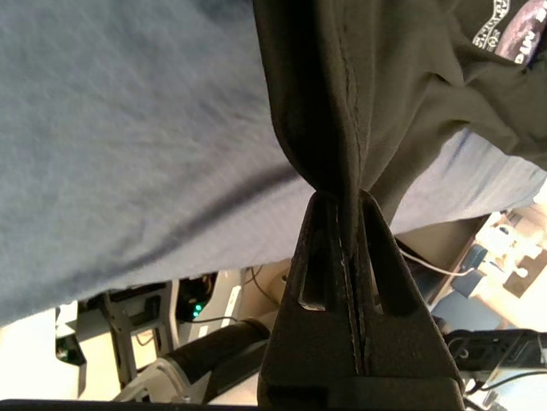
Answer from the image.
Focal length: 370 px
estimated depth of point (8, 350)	56.7 cm
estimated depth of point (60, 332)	64.0 cm
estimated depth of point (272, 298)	104.3 cm
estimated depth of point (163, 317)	73.5 cm
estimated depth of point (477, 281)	126.1 cm
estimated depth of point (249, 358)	46.2 cm
